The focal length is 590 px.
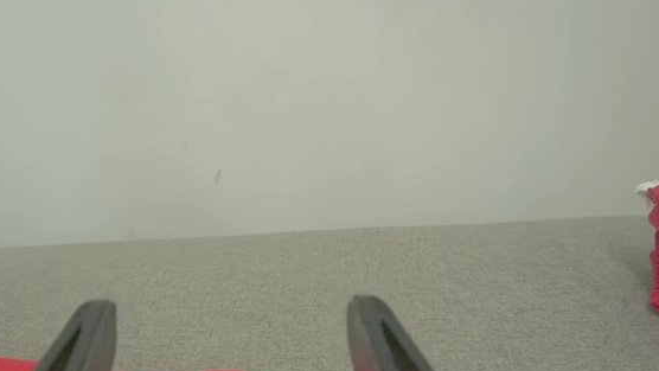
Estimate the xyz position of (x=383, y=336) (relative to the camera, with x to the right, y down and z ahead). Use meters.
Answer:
(0.009, 0.026, 0.099)

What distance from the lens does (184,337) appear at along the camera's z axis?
0.331 metres

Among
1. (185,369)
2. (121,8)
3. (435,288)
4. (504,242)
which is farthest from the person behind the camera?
(121,8)

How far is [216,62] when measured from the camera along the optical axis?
2.062 ft

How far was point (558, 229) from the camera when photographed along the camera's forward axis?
47.1 centimetres

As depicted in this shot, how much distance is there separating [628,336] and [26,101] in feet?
2.030

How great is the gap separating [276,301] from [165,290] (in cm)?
8.3

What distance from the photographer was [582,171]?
0.660 metres

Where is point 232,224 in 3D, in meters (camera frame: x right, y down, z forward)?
(-0.114, 0.045, 0.684)

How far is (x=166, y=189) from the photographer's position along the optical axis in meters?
0.672

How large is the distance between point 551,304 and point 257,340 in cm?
17.6

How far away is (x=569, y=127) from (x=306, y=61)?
276 millimetres

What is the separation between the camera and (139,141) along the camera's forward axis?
2.147ft

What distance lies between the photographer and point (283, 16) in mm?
615

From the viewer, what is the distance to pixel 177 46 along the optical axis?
0.624 metres

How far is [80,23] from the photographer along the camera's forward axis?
617 millimetres

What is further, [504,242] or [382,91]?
[382,91]

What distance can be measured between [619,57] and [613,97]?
0.038 metres

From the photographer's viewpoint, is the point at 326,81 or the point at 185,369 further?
the point at 326,81

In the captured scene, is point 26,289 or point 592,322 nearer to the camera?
point 592,322

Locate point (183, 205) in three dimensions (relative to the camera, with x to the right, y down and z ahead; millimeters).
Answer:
(-172, 22, 677)

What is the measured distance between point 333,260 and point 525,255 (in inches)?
5.26

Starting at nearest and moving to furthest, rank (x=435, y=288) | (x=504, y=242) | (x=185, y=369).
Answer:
(x=185, y=369)
(x=435, y=288)
(x=504, y=242)
